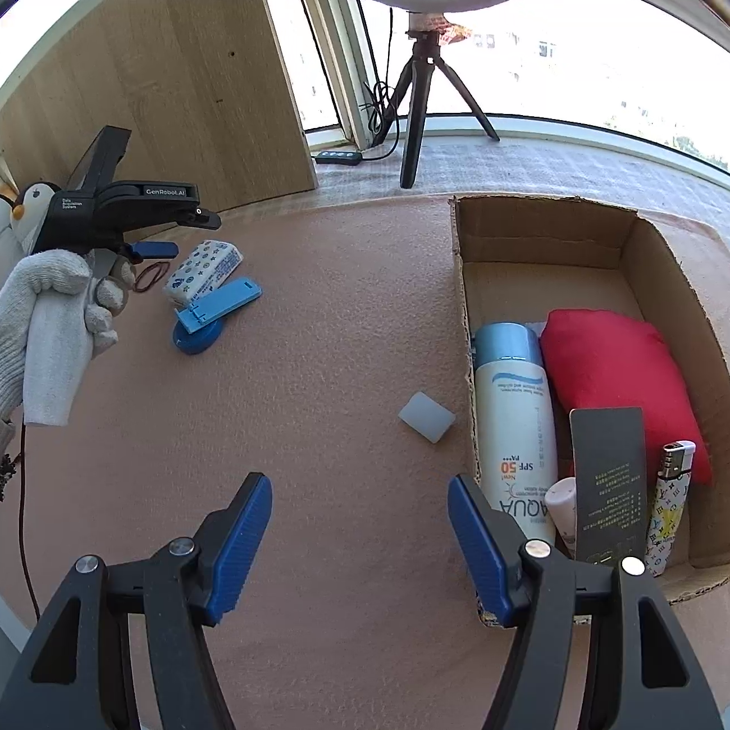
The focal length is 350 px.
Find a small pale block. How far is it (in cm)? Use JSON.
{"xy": [427, 417], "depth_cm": 20.7}
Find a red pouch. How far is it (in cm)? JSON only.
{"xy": [620, 376], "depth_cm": 14.7}
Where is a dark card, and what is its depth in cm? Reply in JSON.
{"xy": [608, 477], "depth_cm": 12.7}
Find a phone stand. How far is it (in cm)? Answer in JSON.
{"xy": [213, 315], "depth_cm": 27.7}
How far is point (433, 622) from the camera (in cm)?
15.9
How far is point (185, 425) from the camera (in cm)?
25.3
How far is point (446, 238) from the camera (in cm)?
28.7
